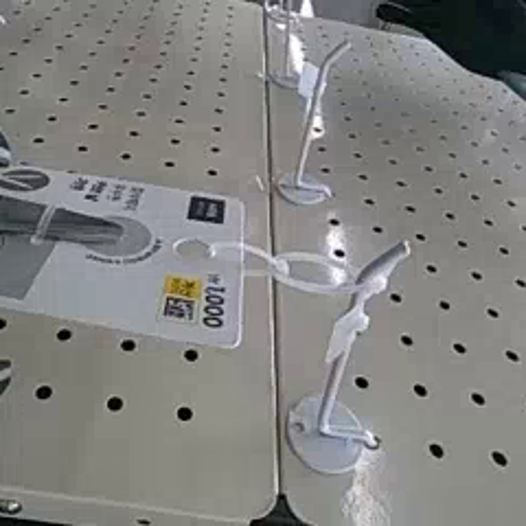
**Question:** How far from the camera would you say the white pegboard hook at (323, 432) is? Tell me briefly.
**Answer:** Roughly 19.5 cm from the viewpoint.

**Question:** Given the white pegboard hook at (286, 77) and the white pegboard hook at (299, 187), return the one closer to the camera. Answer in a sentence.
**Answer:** The white pegboard hook at (299, 187) is closer to the camera.

